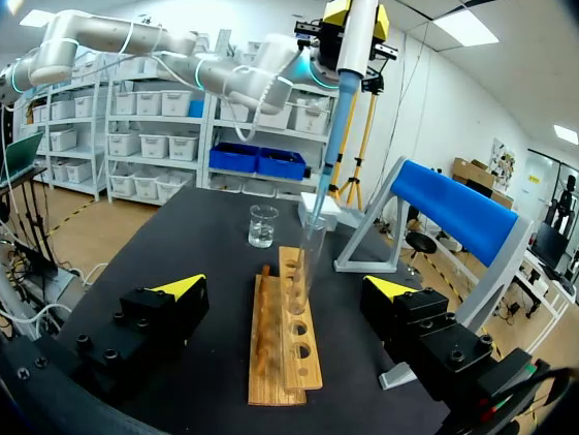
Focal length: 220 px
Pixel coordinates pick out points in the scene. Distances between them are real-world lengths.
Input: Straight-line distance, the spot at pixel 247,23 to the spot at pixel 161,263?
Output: Roughly 2.55 metres
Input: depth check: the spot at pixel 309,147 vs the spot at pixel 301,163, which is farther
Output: The spot at pixel 309,147
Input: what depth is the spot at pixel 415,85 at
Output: Roughly 2.07 metres
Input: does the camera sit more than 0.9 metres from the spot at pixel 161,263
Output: Nope
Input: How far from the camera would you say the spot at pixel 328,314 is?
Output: Roughly 0.35 metres
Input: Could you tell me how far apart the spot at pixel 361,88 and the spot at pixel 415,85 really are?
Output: Roughly 0.97 metres
